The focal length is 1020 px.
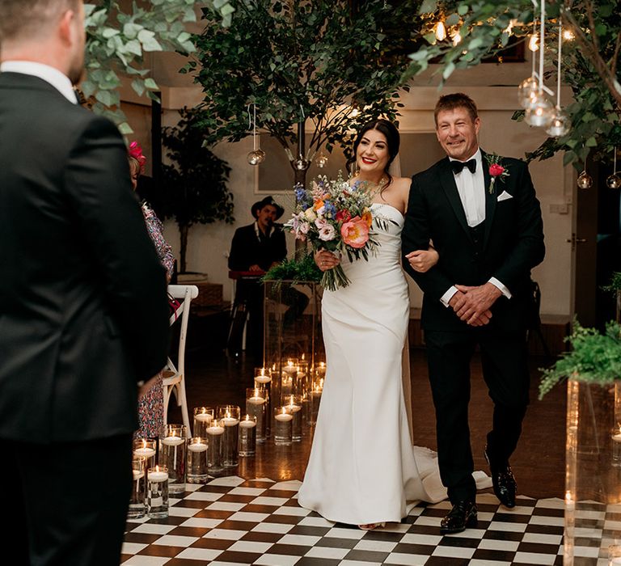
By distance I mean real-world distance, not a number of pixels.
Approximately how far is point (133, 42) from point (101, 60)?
0.61 ft

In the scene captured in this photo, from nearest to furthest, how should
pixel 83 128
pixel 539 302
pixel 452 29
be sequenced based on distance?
1. pixel 83 128
2. pixel 452 29
3. pixel 539 302

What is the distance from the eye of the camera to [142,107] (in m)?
13.7

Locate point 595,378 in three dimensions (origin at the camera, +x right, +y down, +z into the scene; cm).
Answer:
(83, 28, 296)

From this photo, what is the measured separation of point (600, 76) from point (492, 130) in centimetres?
1015

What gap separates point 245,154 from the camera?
1466cm

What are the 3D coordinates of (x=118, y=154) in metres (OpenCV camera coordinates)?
(-0.43, -0.29, 2.29)

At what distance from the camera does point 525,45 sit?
1291 cm

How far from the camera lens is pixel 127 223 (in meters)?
2.28

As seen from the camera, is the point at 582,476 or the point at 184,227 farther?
the point at 184,227

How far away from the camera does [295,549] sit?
4.62 m

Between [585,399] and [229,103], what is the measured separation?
4992mm

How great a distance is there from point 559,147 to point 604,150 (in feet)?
0.73

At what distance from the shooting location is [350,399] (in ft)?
17.0

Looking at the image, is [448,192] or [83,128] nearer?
[83,128]

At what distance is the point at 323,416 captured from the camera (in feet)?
17.4

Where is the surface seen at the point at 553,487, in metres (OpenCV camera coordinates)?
(1.36, 1.14, 5.68)

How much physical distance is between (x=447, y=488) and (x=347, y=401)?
664 millimetres

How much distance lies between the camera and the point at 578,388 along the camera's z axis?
9.82 feet

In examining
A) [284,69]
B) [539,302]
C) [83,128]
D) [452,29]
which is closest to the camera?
[83,128]

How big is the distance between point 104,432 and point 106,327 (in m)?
0.24

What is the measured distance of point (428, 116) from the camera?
1362 cm

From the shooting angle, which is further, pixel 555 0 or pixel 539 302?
pixel 539 302
